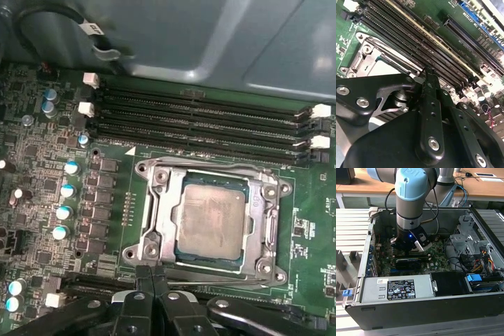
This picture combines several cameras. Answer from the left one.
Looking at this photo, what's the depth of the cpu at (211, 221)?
From the lens, the cpu at (211, 221) is about 17.1 centimeters away.

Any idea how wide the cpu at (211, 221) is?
From the image, the width of the cpu at (211, 221) is estimated at 3.9 centimeters.

